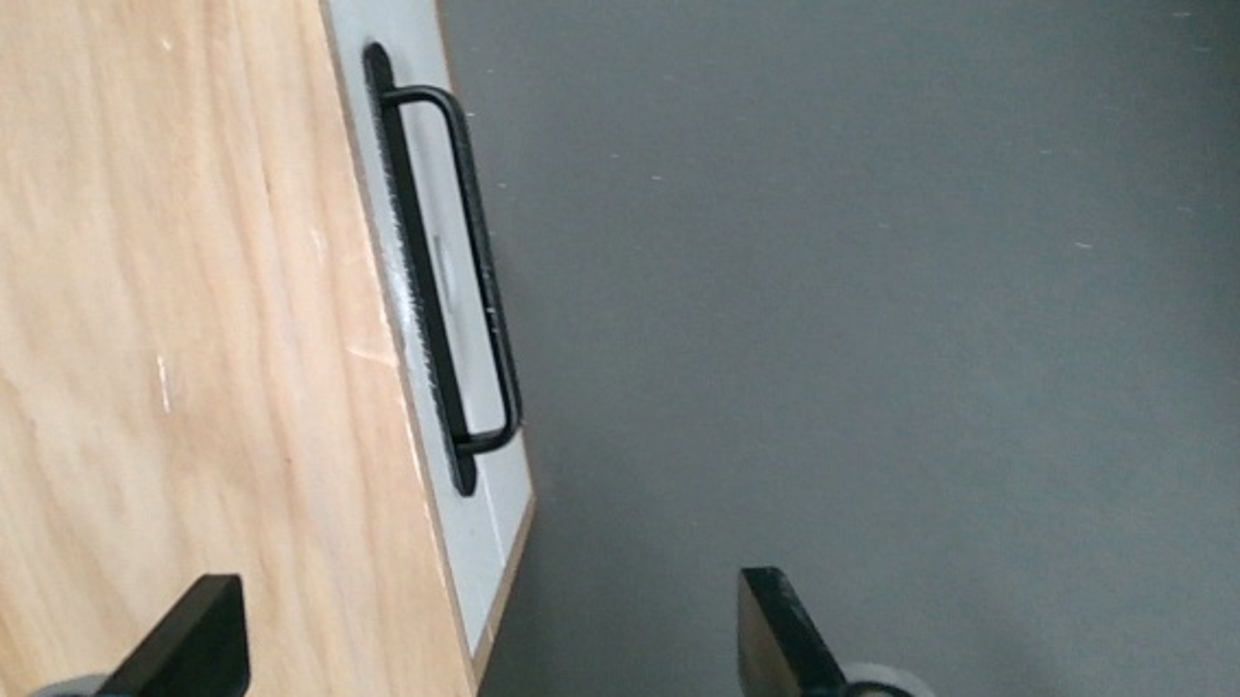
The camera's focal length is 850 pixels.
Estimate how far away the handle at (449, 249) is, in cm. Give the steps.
Actual size: about 16.4 cm
Edge pixels: (414, 85), (493, 448)
Size in the image = sqrt((493 - 414)^2 + (448 - 85)^2) = 371 px
Depth = focal length * actual size / size in the image = 850 * 16.4 / 371 = 37.6 cm
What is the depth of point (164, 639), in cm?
12.6
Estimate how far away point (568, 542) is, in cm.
56.9
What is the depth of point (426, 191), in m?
0.41
